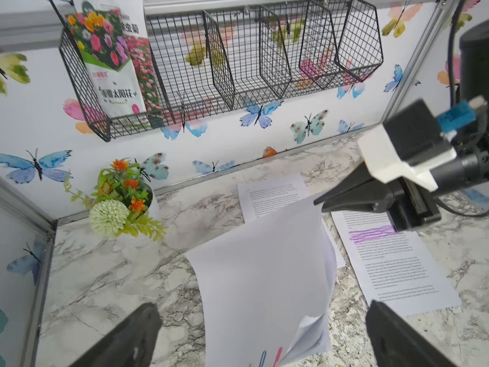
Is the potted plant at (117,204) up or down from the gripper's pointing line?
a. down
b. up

a

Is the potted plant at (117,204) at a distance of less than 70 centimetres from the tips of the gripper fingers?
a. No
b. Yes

b

